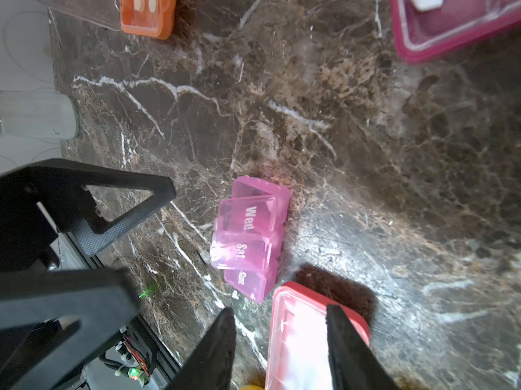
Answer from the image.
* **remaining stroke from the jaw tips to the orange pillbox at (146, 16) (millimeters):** 173
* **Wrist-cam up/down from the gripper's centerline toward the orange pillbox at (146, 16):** up
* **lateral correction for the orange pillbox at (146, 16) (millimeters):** left 121
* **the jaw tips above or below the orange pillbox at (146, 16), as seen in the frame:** below
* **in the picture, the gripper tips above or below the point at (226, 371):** above
